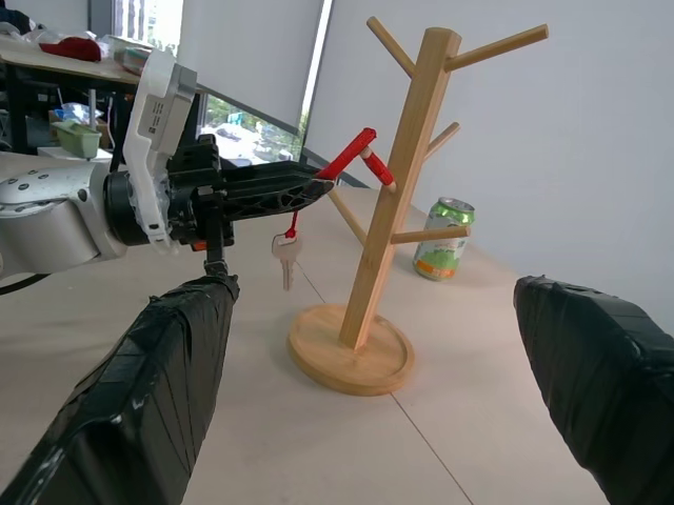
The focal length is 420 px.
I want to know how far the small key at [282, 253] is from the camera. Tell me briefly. Maybe 0.329 meters.
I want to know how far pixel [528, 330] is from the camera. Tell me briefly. Maybe 0.094 meters.
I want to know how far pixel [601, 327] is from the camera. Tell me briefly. Maybe 0.070 meters.
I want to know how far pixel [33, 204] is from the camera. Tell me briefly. Maybe 0.234 meters.
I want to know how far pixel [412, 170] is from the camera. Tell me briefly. Maybe 0.317 meters.
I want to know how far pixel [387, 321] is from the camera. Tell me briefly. Maybe 0.423 meters.
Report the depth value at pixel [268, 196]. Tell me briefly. Around 0.265 meters.
